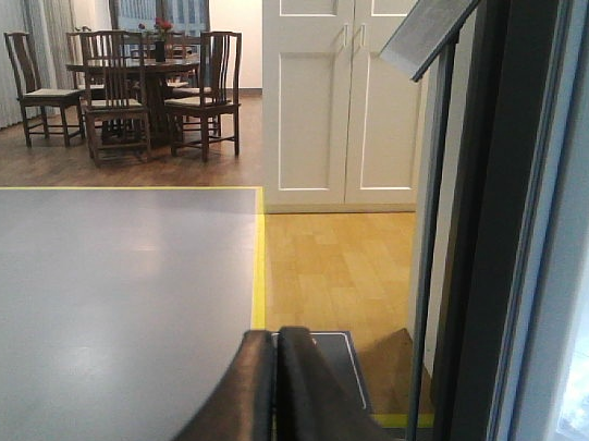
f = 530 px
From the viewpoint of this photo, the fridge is 18.3 inches away.
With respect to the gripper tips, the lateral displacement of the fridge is 9.2 inches to the right.
